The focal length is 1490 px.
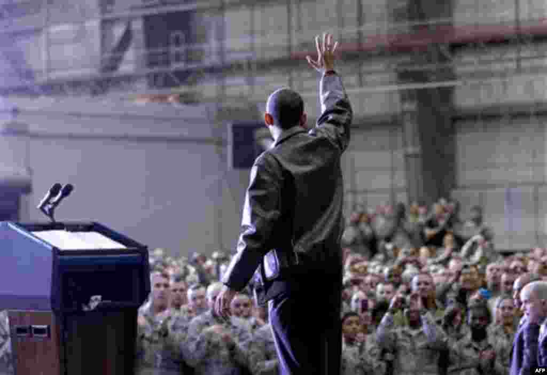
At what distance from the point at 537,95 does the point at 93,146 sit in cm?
778

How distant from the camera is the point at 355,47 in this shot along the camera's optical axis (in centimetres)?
2653

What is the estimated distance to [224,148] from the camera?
2555cm

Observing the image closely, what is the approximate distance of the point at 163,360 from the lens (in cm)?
1104

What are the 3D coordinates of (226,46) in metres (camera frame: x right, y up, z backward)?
(-0.90, 2.70, -28.58)

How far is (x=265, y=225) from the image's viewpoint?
5.51 m

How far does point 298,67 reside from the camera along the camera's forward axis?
27.0m

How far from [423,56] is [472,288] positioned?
12.5 meters

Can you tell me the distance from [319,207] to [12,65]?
2400 cm

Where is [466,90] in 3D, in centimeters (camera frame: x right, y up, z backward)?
(348, 176, -2684)

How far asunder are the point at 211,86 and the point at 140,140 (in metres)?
2.71

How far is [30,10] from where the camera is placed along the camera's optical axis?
29.0 m

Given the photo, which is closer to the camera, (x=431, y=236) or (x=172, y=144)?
(x=431, y=236)

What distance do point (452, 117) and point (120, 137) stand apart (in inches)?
246

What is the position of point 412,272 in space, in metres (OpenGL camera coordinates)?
(1.31, -0.80, -14.04)

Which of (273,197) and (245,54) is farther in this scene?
(245,54)

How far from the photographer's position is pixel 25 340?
631 cm

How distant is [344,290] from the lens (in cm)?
1342

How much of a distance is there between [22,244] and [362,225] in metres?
15.7

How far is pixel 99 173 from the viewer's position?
958 inches

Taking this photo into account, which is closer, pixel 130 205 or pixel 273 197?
pixel 273 197

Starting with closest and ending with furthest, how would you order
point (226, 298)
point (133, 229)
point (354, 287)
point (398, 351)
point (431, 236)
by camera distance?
point (226, 298) → point (398, 351) → point (354, 287) → point (431, 236) → point (133, 229)

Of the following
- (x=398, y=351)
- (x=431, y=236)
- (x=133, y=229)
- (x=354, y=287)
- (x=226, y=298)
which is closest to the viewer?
(x=226, y=298)
